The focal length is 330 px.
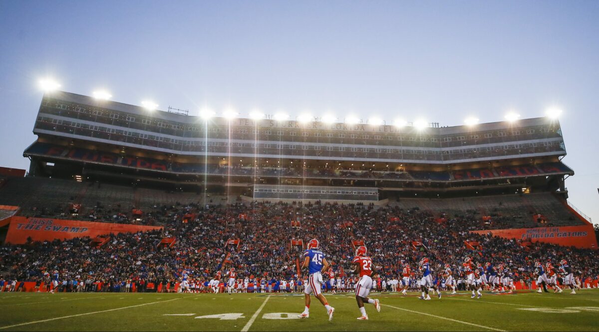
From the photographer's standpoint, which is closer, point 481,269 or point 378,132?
point 481,269

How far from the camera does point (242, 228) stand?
143ft

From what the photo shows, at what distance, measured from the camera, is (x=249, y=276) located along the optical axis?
32.4 m

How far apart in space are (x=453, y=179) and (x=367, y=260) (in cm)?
5455

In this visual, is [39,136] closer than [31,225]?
No

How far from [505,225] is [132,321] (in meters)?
52.9

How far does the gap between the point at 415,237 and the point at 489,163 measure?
2726cm

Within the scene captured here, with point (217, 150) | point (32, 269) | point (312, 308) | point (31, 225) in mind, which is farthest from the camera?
point (217, 150)

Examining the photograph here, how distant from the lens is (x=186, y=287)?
2934cm

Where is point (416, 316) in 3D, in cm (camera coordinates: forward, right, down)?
(970, 347, 448)

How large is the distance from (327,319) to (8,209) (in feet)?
148

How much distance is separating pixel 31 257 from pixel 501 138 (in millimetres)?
69172

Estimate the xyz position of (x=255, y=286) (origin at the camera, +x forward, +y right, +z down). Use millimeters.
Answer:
(30953, -4195, 11446)

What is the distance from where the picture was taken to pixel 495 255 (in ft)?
128

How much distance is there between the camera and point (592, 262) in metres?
37.8

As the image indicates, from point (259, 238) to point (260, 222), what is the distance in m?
5.12

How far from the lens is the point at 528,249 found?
41625mm

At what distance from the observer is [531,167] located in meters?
57.2

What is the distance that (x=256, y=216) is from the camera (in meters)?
47.6

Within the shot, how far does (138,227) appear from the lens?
41.6 metres

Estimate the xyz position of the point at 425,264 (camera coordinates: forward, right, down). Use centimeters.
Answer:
(1786, 688, 540)

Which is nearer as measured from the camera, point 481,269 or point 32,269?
point 481,269

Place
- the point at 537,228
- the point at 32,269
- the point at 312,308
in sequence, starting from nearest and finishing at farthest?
the point at 312,308 < the point at 32,269 < the point at 537,228
